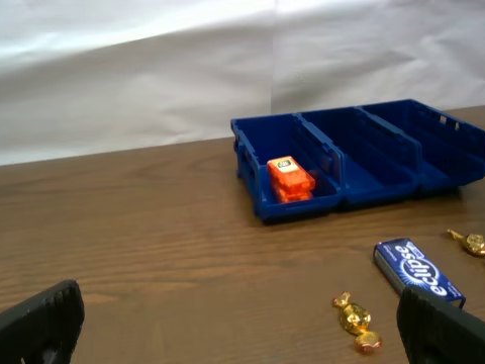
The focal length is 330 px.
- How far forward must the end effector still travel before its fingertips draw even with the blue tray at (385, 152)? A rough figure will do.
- Looks like 35 centimetres.
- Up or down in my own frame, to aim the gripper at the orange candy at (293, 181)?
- Shift down.
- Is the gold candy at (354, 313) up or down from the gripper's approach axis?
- It's down in the gripper's frame.
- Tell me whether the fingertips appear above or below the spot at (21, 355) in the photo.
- The fingertips appear above the spot at (21, 355) in the photo.
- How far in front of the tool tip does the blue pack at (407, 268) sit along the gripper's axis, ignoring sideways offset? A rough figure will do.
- 17 centimetres more.
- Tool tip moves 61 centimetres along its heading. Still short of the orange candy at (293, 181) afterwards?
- No
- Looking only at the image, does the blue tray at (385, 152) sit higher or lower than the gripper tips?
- The blue tray at (385, 152) is higher in the image.
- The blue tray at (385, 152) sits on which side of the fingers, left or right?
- Easy: right.
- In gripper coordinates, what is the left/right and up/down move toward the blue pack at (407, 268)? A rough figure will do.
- It's 15 centimetres right and 13 centimetres down.
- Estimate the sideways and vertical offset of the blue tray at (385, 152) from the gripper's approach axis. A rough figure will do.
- It's 18 centimetres right and 9 centimetres down.
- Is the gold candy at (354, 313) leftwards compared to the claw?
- No
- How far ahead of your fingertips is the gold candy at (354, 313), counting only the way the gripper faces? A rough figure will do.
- About 13 centimetres along the axis.
